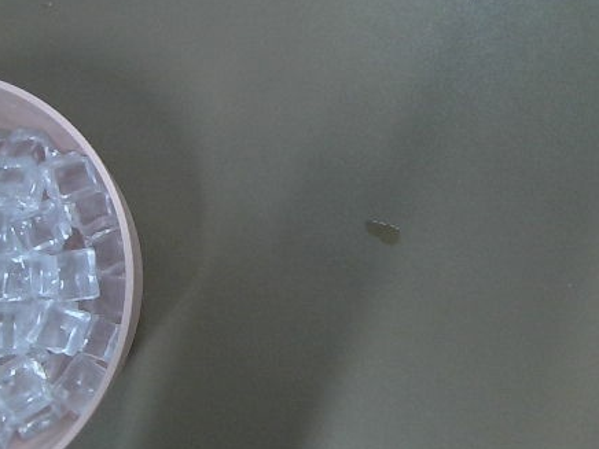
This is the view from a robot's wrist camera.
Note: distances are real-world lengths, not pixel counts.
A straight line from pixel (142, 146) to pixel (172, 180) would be 1 inch long.
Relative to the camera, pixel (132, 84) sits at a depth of 15 inches.
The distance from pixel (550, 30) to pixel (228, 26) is 8 inches.
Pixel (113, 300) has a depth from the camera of 13 inches.
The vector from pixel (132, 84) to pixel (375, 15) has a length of 6 inches.
